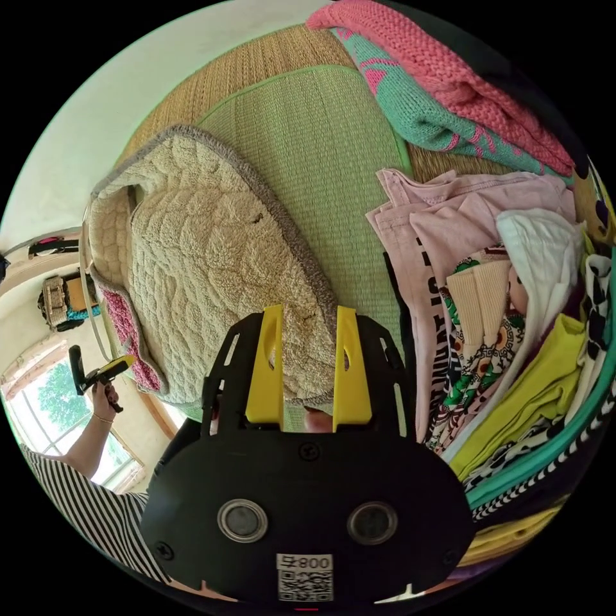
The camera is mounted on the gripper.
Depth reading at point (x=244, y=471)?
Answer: 3.8 centimeters.
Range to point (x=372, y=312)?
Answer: 23.2 centimeters.
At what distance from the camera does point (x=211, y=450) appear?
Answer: 4.2 centimeters.
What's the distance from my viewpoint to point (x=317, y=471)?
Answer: 4.0 centimeters.
